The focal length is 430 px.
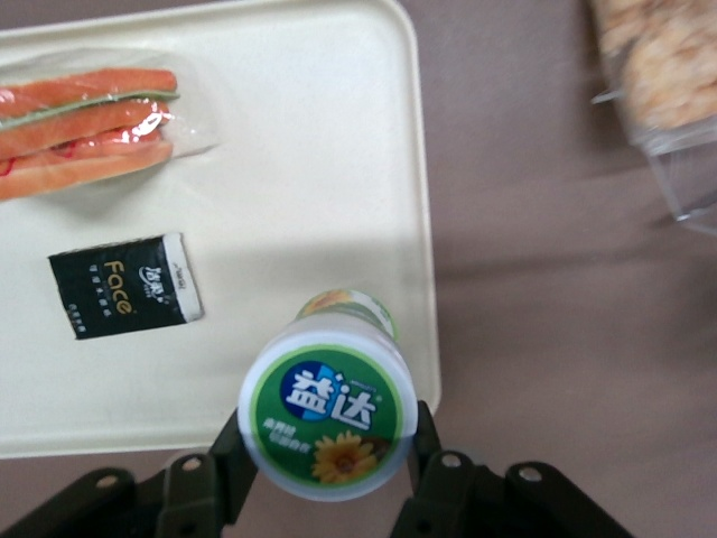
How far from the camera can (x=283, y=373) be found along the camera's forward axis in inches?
4.96

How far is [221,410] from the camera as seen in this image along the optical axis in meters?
0.297

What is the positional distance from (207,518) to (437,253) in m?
0.208

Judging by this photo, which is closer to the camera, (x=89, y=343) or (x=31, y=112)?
(x=31, y=112)

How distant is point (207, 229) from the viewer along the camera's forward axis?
0.882 feet

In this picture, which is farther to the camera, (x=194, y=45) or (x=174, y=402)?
(x=174, y=402)

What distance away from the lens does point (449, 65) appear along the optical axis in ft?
0.795

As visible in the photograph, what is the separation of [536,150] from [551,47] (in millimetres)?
55

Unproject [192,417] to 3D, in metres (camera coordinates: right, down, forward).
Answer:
(-0.119, 0.103, 0.299)

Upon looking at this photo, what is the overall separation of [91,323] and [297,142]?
6.45 inches

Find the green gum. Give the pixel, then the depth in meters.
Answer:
(327, 407), 0.127 meters

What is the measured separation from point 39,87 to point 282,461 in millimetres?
185

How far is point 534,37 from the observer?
235 mm

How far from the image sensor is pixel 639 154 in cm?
24.6

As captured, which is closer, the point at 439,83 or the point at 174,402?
the point at 439,83

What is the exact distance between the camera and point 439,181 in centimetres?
25.7

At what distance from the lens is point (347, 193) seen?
0.260m

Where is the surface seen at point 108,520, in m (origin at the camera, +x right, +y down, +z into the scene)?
(-0.056, 0.055, 0.093)

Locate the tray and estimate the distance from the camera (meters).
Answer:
(292, 168), 0.258 meters
